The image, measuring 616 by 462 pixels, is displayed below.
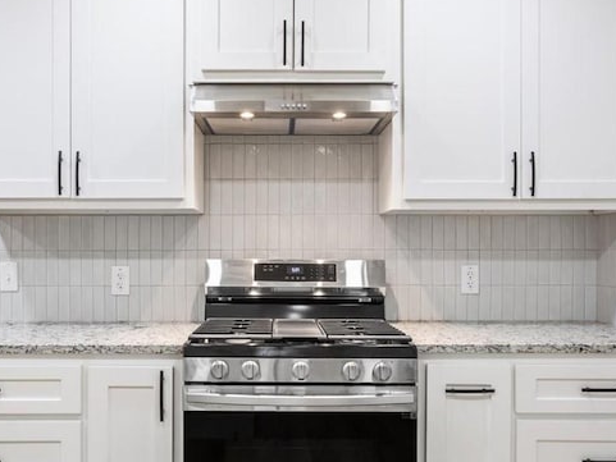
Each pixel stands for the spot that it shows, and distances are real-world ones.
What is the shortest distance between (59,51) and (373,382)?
157cm

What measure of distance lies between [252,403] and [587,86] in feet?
5.28

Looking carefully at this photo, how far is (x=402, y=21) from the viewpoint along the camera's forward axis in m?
2.14

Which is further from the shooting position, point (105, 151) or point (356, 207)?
point (356, 207)

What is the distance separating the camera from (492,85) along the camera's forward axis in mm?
2146

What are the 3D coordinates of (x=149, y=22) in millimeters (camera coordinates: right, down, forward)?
(-564, -742, 2103)

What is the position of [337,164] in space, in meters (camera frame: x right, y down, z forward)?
(0.12, -0.28, 2.49)

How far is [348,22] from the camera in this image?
6.91 feet

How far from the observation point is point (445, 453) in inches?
75.3

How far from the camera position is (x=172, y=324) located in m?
2.39

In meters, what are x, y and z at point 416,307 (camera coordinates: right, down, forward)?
(0.45, 0.32, 2.50)

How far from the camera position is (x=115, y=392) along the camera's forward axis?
189 centimetres

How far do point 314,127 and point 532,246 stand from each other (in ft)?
3.43

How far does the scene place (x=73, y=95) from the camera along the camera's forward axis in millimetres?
2099

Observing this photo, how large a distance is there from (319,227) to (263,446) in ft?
3.15

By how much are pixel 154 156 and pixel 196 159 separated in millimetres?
166

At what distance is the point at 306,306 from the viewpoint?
7.85 ft

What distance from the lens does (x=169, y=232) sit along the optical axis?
2.46 m

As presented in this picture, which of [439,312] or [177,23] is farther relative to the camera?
[439,312]

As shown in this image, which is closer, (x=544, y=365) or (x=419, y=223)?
(x=544, y=365)

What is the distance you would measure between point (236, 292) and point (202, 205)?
38 cm
